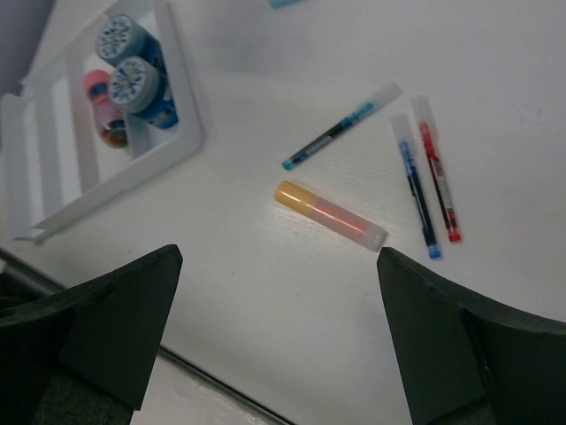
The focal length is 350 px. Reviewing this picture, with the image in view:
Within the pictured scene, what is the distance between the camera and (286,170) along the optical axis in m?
0.380

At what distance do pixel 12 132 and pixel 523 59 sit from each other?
0.732m

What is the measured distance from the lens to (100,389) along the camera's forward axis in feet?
0.293

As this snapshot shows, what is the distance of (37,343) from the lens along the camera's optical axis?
67 mm

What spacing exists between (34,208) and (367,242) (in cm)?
53.3

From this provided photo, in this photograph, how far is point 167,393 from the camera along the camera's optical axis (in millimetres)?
383

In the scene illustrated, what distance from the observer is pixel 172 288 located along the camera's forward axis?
0.142 meters

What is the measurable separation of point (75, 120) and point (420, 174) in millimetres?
488

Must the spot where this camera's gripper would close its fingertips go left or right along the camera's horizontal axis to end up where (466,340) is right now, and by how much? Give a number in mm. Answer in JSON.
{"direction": "right", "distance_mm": 44}

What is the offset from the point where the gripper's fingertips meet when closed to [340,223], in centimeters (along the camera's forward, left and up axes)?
(18.8, -5.3, 0.6)

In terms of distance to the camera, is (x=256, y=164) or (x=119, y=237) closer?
(x=256, y=164)

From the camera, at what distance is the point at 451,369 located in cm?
8.2

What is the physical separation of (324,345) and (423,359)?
24.6 cm

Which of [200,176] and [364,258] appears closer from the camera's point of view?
[364,258]

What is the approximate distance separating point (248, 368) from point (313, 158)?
9.01 inches

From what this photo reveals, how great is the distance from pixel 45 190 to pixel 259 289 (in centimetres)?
39.1

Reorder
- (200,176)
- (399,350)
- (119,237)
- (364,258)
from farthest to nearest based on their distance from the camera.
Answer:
(119,237) > (200,176) > (364,258) > (399,350)

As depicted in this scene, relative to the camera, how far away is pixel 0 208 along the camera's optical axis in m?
0.587

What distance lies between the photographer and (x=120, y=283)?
0.100m

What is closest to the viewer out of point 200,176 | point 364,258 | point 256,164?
point 364,258

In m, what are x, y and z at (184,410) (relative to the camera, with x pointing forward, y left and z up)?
(0.371, 0.115, -0.216)

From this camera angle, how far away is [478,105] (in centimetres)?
31.3

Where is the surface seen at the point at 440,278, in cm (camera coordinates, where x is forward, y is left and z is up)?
(10.6, -4.6, -2.1)

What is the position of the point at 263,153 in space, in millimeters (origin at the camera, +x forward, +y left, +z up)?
(396, 32, 64)

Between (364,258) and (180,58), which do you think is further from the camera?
(180,58)

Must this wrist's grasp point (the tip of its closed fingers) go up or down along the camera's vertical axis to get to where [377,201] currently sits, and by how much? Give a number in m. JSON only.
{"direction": "up", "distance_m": 0.027}

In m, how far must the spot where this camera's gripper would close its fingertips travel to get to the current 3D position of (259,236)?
0.231
